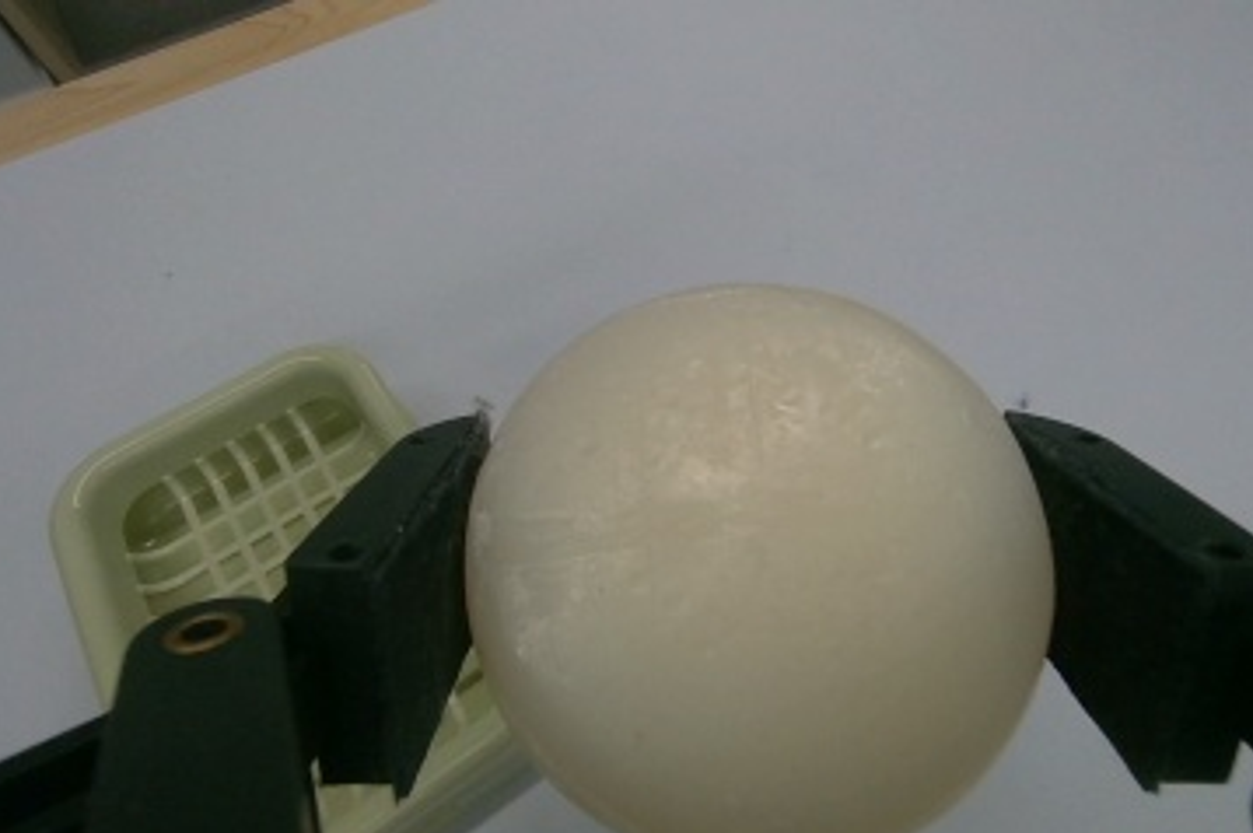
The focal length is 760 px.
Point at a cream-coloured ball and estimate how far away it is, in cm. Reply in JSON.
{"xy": [761, 554], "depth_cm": 7.3}
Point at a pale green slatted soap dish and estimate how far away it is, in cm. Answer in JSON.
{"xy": [194, 502], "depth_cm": 20.2}
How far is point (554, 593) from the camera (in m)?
0.075
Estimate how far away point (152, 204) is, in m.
0.276
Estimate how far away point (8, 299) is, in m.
0.256
